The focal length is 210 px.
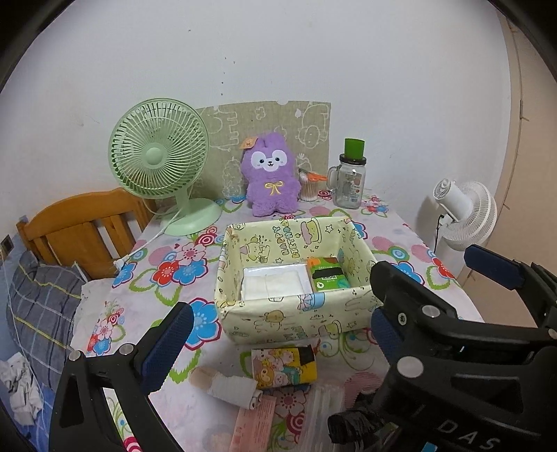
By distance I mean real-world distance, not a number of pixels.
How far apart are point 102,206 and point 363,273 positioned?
781 mm

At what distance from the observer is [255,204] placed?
0.528 metres

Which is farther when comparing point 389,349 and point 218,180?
point 218,180

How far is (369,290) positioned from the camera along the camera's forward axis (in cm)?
21.8

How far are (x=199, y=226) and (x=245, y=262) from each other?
0.680 ft

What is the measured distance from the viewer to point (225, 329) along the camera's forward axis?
0.765 ft

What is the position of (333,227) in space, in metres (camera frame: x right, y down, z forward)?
(0.086, -0.025, 0.343)

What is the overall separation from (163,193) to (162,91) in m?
0.325

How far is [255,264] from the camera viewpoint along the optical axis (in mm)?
366

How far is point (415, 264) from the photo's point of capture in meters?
0.378

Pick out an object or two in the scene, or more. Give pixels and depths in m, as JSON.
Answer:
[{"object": "box", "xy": [296, 313], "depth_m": 0.216}]

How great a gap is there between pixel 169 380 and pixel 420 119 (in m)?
0.956

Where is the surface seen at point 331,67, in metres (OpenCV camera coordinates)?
(0.143, -0.498, 0.441)

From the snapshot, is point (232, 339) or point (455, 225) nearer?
point (232, 339)

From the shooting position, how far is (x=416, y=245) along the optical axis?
16.80 inches

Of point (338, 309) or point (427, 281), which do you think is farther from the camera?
point (427, 281)

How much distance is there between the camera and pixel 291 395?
209 mm

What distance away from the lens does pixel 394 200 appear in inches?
28.75
